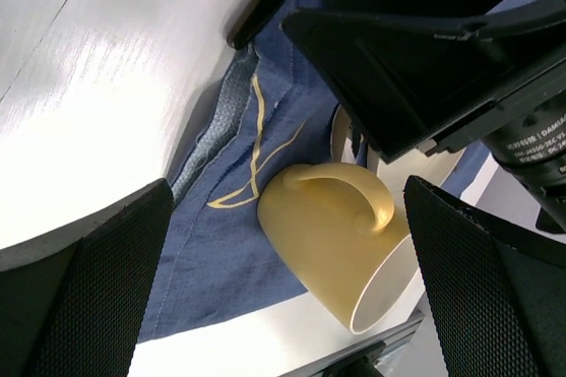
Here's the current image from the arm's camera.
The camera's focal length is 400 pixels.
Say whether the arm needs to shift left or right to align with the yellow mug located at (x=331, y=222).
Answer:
Right.
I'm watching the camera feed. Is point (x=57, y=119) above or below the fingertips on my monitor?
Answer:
Above.
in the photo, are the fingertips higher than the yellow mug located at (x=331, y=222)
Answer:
Yes.
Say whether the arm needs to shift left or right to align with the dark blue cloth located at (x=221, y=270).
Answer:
Left.
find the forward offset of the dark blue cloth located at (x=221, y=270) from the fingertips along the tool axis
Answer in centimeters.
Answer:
About 2.5 cm.
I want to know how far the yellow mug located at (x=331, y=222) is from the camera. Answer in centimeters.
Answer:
About 24.7 cm.
